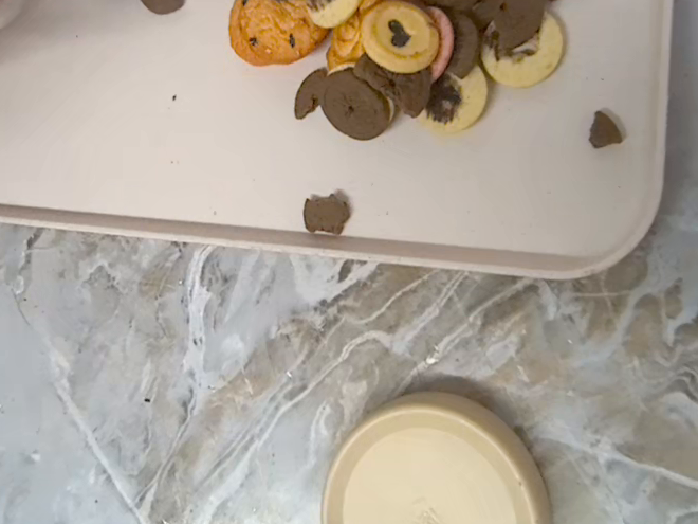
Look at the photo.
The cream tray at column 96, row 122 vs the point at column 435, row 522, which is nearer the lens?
the point at column 435, row 522
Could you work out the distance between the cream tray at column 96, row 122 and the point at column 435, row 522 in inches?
9.0 inches
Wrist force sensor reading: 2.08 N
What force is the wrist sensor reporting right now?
The wrist sensor is reporting a force of 2.08 N.
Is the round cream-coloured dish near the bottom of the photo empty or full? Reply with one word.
Empty
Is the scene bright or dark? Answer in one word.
Bright
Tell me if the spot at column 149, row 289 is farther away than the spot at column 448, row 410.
yes
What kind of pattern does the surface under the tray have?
It has a marble-like pattern with grey, white and brownish veins.
